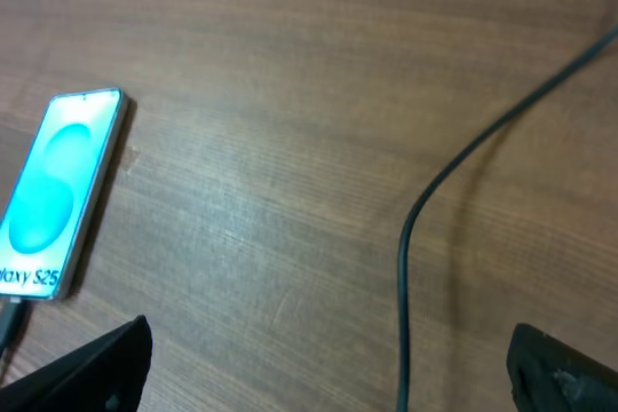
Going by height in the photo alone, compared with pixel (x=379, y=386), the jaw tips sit higher.
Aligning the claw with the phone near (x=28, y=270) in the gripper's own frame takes 181 mm left and 55 mm down.
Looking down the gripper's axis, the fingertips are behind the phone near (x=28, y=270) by 110 mm.
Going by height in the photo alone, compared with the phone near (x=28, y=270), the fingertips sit lower.
